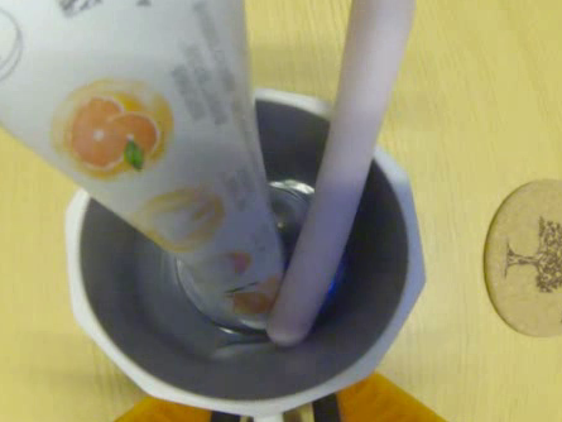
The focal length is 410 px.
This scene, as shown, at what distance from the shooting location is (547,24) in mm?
216

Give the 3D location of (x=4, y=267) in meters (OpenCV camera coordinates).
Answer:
(-0.143, 0.036, 0.171)

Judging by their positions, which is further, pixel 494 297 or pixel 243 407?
pixel 494 297

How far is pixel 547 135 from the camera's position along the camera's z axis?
19.5cm

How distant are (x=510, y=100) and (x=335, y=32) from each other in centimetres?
11.5

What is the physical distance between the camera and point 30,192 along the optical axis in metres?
0.18

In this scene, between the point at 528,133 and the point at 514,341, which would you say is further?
the point at 528,133

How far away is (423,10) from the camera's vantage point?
0.21 m

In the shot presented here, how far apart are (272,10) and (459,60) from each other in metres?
0.12

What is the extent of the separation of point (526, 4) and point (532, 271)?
0.22 metres

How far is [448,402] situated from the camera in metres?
0.16

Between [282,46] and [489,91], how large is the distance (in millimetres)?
126

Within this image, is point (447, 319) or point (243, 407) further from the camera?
point (447, 319)

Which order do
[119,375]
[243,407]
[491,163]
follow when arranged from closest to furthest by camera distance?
1. [243,407]
2. [119,375]
3. [491,163]

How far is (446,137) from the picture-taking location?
0.19 meters

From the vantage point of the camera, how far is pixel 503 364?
166 mm

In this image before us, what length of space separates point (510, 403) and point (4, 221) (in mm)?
287

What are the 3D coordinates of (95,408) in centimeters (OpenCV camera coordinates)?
(-8.8, 10.9, 15.5)

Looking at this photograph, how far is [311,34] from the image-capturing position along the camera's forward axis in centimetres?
21.4

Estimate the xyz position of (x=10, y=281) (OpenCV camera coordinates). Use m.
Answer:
(-0.138, 0.043, 0.170)

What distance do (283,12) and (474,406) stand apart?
27.5 cm

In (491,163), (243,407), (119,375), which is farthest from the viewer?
(491,163)

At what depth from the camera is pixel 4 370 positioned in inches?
6.19
